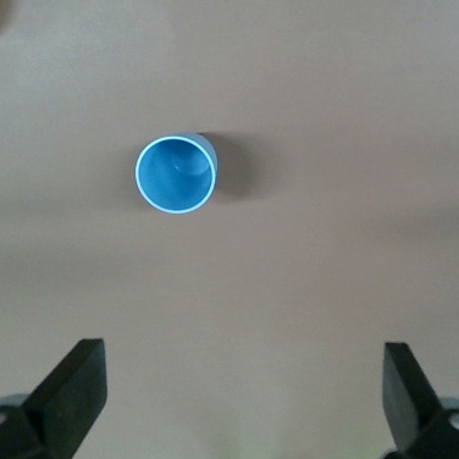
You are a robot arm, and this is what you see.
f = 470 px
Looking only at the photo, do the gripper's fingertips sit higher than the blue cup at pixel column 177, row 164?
No.
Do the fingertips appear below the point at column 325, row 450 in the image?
No.
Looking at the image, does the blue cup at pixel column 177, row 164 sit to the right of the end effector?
No.
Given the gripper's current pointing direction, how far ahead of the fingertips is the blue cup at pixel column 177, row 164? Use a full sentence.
The forward offset of the blue cup at pixel column 177, row 164 from the gripper's fingertips along the gripper's pointing direction is 16.2 in.
